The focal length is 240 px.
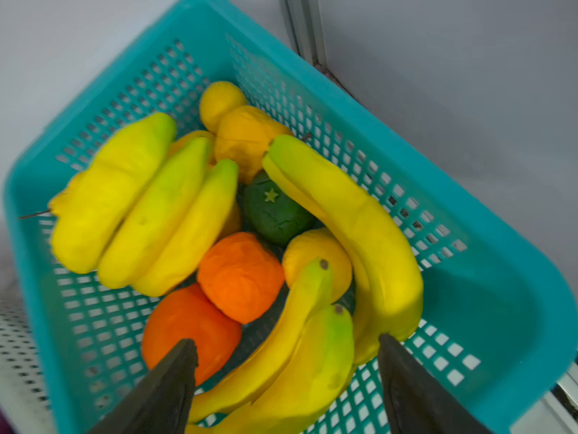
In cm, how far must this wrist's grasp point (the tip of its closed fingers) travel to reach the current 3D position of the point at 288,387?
8.2

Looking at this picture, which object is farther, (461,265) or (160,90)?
(160,90)

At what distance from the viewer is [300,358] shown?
5.91 inches

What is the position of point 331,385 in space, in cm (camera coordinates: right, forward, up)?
(2.3, 13.7, -8.7)

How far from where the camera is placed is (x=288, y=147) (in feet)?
0.47

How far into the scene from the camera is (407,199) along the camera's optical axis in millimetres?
147

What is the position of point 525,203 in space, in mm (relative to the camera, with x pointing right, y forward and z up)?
(171, 180, 9)

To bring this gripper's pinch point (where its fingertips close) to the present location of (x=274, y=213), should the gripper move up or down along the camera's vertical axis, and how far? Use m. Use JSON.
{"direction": "up", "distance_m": 0.051}

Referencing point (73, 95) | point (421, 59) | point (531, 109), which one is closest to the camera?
point (531, 109)

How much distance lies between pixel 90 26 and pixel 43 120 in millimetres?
100

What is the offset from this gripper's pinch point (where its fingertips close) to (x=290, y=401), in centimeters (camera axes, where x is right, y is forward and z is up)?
(0.4, 6.0, -6.1)

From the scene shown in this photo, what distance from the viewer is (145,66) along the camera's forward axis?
0.22 m

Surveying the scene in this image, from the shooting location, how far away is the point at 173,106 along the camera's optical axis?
258 mm

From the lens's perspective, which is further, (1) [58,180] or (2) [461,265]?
(1) [58,180]

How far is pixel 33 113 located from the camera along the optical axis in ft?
0.72

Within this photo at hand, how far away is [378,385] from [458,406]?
0.397ft

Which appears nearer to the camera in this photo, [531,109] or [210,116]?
[531,109]

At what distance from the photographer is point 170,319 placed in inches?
7.06

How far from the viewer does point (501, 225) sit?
0.12 metres

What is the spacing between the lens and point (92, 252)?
0.17 metres

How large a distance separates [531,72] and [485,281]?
104 mm

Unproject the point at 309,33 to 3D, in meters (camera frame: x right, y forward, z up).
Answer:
(0.023, 0.274, 0.197)

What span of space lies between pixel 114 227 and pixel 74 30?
0.539ft

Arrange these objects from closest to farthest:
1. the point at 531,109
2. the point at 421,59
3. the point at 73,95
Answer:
the point at 531,109, the point at 421,59, the point at 73,95

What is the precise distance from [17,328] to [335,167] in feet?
1.04

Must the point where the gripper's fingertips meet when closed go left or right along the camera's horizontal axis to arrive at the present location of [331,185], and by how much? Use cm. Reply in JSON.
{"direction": "right", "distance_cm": 2.8}

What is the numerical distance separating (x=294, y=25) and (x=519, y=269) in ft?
0.97
